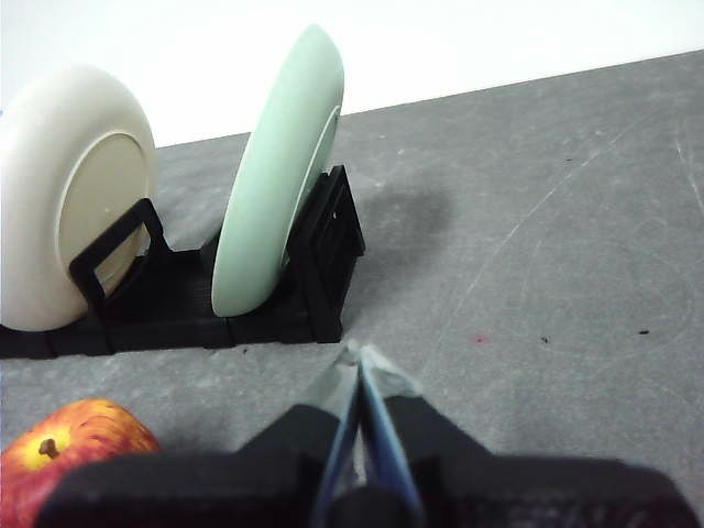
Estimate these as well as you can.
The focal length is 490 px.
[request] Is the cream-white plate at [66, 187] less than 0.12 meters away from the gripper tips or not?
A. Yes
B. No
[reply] B. No
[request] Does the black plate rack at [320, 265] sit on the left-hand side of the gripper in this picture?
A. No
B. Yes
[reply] B. Yes
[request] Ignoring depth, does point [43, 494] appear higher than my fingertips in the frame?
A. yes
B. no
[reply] B. no
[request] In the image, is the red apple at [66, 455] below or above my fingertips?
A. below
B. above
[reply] A. below
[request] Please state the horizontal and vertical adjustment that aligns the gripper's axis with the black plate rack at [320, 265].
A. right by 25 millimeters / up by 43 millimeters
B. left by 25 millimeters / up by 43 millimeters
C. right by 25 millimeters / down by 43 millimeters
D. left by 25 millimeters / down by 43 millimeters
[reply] D. left by 25 millimeters / down by 43 millimeters
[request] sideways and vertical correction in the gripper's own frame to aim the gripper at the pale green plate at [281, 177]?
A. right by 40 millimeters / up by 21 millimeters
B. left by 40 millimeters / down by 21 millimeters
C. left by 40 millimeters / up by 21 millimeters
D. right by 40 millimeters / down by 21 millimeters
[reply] C. left by 40 millimeters / up by 21 millimeters
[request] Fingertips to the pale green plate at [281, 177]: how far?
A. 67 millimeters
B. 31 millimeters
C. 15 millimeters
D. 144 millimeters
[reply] D. 144 millimeters
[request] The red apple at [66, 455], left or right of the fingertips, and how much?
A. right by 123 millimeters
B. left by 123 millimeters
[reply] B. left by 123 millimeters
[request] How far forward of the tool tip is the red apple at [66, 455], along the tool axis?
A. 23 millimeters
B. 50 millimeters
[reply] B. 50 millimeters
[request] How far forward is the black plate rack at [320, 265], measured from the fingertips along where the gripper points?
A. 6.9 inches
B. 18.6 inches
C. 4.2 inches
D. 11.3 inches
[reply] A. 6.9 inches
